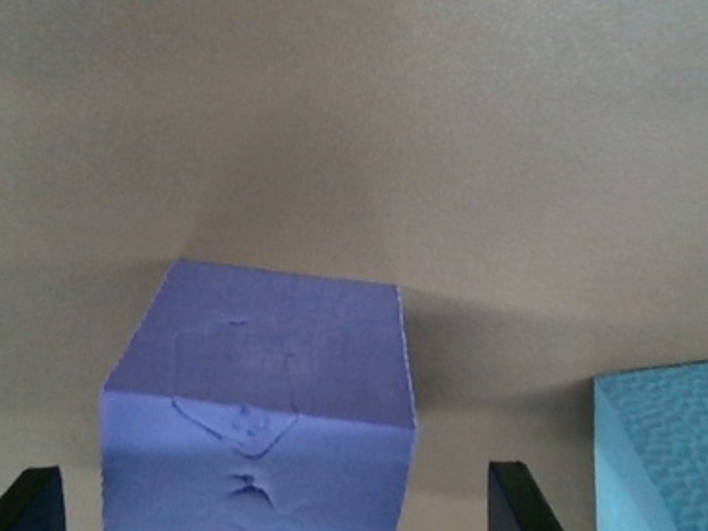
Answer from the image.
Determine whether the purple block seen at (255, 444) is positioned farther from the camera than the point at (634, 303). No
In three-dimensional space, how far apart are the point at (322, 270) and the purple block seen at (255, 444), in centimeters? ~6.0 cm
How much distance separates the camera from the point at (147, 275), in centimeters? ~18.6 cm
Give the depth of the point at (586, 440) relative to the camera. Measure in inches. ~8.1 in
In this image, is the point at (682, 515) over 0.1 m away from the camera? Yes
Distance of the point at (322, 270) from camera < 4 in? No
